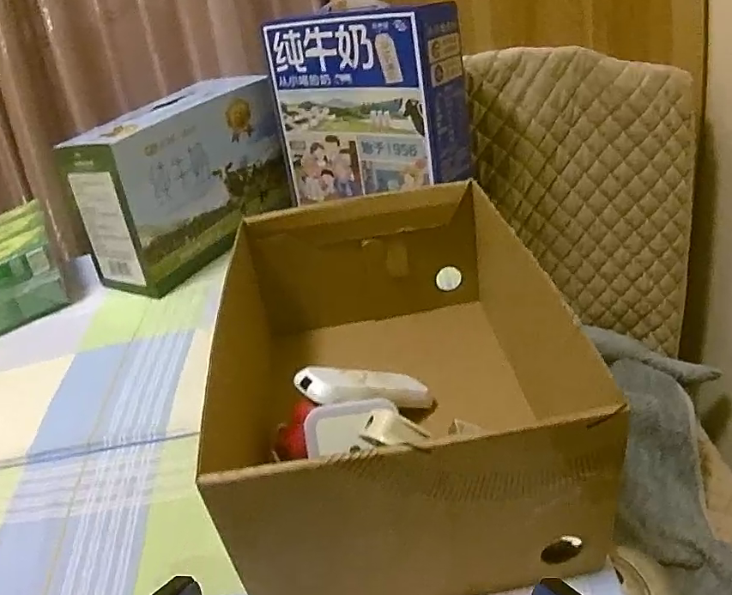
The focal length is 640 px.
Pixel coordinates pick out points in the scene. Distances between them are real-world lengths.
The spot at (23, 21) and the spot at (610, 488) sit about 68.0 inches from each other.
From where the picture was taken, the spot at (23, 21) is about 55.6 inches away.
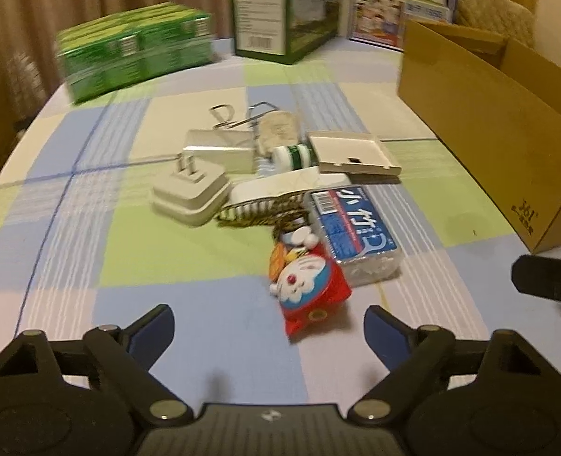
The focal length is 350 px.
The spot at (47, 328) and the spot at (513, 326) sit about 14.5 inches from each other.
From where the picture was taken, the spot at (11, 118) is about 38.5 inches away.
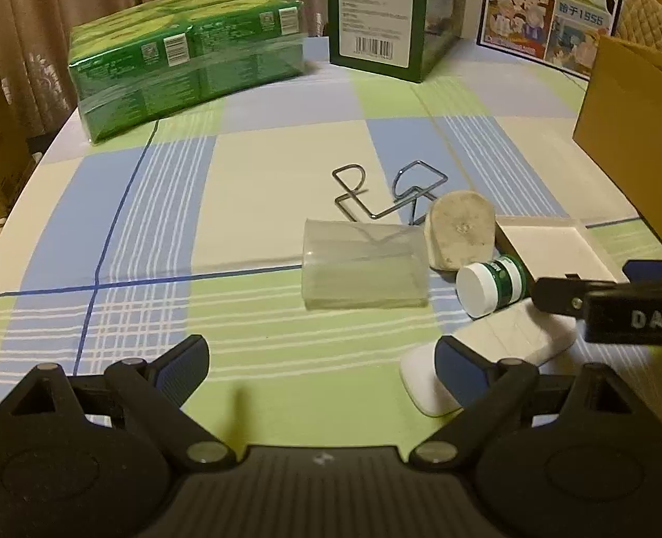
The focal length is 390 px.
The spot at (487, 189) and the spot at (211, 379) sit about 9.9 inches from each other.
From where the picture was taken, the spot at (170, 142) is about 13.6 inches away.
